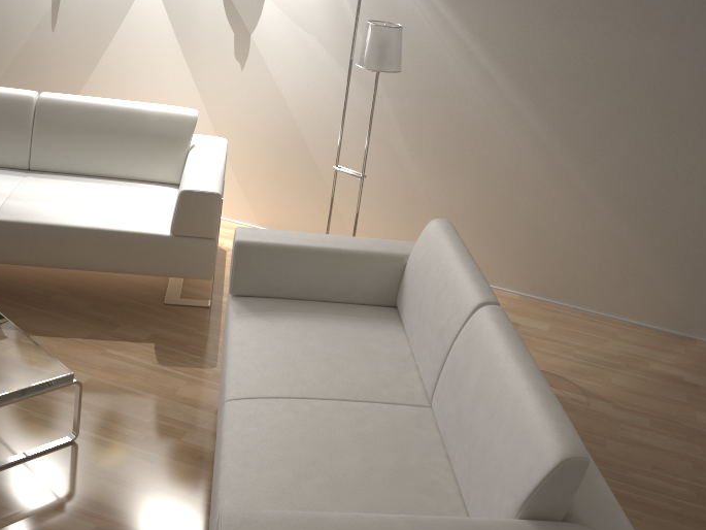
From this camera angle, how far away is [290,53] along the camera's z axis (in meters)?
4.63

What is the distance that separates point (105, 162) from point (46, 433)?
1542 mm

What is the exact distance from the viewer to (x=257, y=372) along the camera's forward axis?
9.13ft

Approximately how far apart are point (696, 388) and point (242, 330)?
2.07 metres

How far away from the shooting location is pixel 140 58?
492 centimetres

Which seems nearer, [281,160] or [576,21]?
[576,21]

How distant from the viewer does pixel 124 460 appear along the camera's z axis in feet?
9.76

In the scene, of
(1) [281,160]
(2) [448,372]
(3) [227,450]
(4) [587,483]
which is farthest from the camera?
(1) [281,160]

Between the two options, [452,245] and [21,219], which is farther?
[21,219]

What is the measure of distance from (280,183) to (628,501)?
2.51 metres

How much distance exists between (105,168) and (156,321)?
832 millimetres

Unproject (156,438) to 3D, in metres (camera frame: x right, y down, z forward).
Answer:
(-0.65, 0.56, 3.10)

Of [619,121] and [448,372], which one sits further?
[619,121]

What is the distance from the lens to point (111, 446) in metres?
3.03

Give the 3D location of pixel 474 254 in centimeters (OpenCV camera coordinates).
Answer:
(62, -6, 465)

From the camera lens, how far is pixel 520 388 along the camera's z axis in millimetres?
2211

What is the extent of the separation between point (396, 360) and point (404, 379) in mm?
121

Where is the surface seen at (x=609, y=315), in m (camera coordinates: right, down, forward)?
(1.28, 0.24, 4.53)

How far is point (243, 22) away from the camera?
4.65m

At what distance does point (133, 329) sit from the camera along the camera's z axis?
12.4 ft

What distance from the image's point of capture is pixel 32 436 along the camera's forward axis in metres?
3.03

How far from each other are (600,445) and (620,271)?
1261mm

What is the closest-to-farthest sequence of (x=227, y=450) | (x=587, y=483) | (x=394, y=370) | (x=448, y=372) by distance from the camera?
1. (x=587, y=483)
2. (x=227, y=450)
3. (x=448, y=372)
4. (x=394, y=370)
